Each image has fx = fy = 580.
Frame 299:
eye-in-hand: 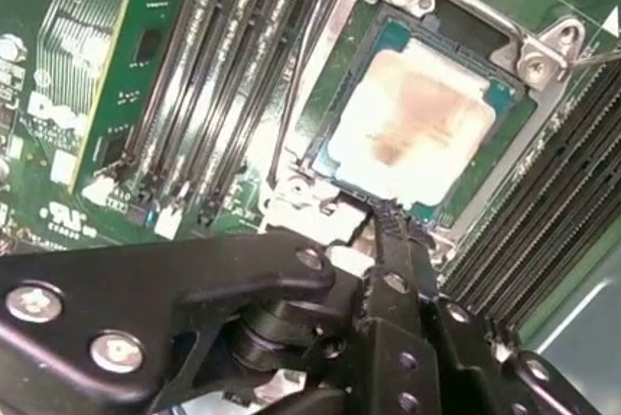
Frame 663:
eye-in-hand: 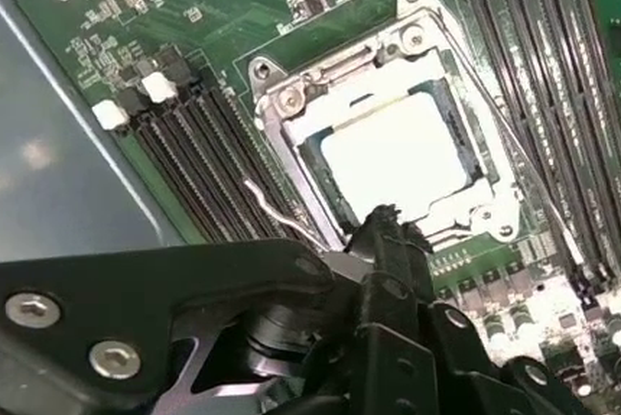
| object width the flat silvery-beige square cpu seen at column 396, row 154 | 4.3 centimetres |
